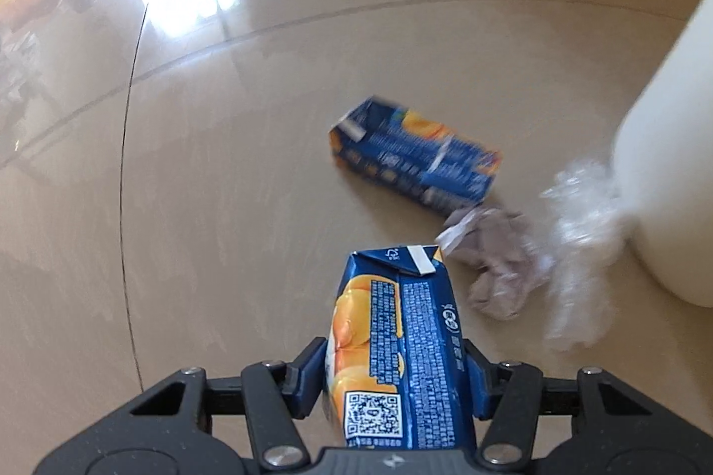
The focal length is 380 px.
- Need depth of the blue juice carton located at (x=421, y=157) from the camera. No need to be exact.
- 9 in.
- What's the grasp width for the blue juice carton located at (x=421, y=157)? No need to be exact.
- 2 in.
